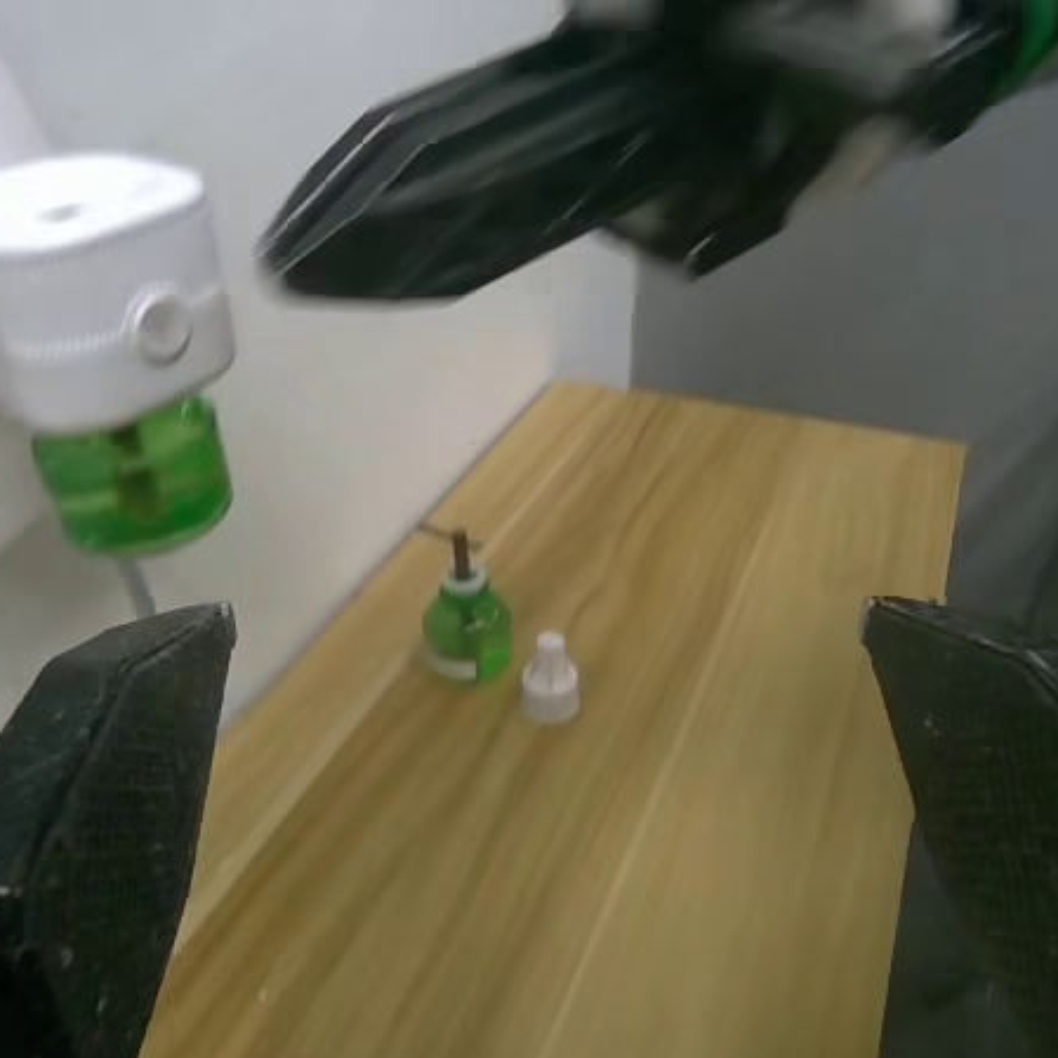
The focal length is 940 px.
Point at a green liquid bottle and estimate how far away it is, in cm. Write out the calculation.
Pixel: (133, 477)
Endpoints: (56, 505), (224, 462)
Size in pixels = sqrt((224 - 56)^2 + (505 - 462)^2) = 173 px
Actual size ≈ 4.1 cm
Distance = focal length * actual size / size in pixels = 940 * 4.1 / 173 = 22.3 cm
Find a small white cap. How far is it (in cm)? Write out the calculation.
Pixel: (543, 675)
Endpoints: (550, 630), (550, 722)
Size in pixels = 722 - 630 = 92 px
Actual size ≈ 4.2 cm
Distance = focal length * actual size / size in pixels = 940 * 4.2 / 92 = 42.9 cm
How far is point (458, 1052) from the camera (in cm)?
30.3
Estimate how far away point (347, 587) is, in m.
0.503
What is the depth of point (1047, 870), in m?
0.072
